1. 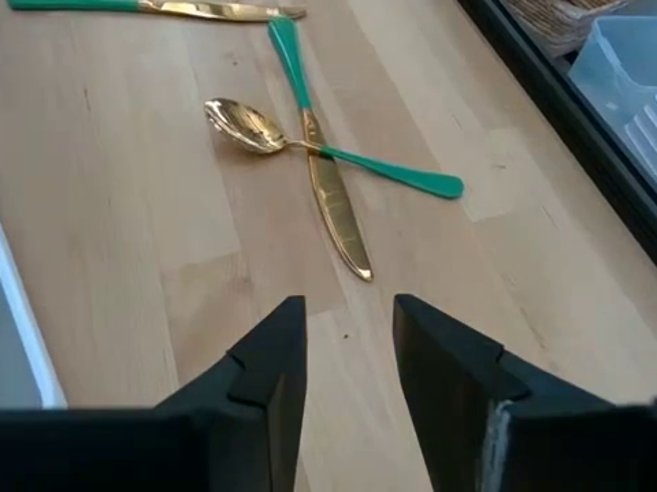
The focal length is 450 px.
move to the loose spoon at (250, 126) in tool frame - left: 5 cm; up: 3 cm; forward: 20 cm
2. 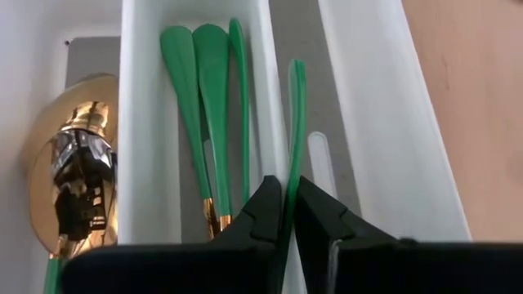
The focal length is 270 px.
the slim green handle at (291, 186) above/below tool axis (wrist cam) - up: 1 cm
